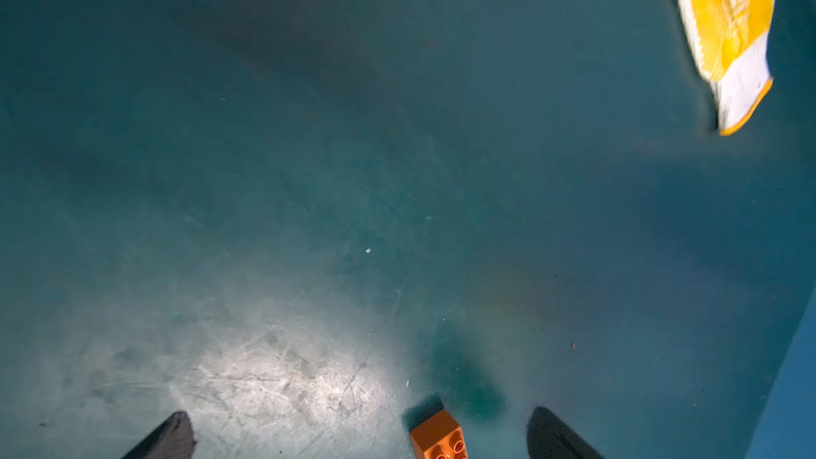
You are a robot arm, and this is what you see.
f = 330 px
Lining up with the orange brick — what's the left/right and up/down move for the gripper? I need it in centimeters.
Answer: Go 5.4 cm to the right and 14.7 cm down.
Lining up with the yellow glove — what's the left/right and up/down move for the gripper? I need it in centimeters.
Answer: Go 28.7 cm to the right and 10.9 cm up.
Suppose you drive the end effector forward by 4 cm. Would you still come up short of the orange brick? (Y/N)
Answer: Y
How far must the jaws travel forward to reach the level of the yellow glove? I need it in centimeters.
Answer: Roughly 24.7 cm.
